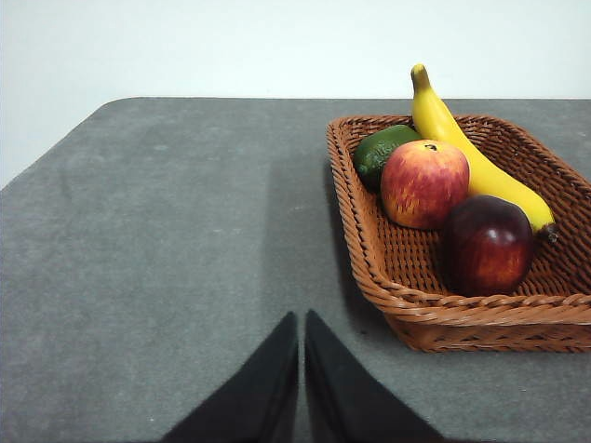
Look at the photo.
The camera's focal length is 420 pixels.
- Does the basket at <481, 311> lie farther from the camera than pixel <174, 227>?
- no
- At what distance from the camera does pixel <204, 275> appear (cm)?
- 32.0 centimetres
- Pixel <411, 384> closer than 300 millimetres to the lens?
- yes
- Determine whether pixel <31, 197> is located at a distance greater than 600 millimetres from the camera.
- no
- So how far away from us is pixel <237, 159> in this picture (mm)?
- 497 millimetres
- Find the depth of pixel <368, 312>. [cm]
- 28.9 centimetres
